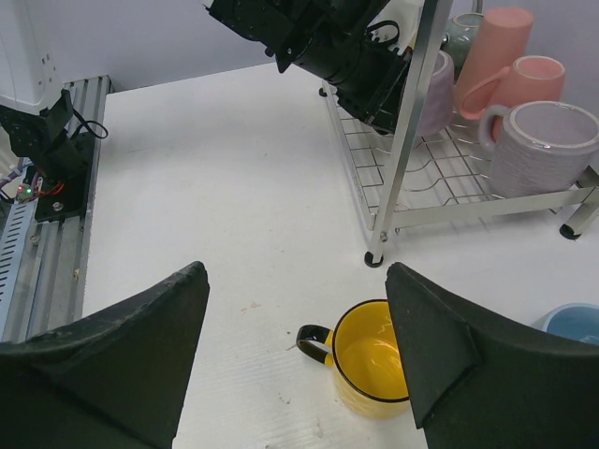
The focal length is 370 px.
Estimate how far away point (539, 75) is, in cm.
43.1
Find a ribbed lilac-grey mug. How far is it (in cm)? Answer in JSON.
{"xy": [547, 142], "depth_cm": 37.8}
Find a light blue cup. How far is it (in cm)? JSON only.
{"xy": [575, 322], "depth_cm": 33.0}
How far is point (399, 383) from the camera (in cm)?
36.4
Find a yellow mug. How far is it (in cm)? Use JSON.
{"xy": [365, 360], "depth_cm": 37.9}
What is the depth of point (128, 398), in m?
0.081
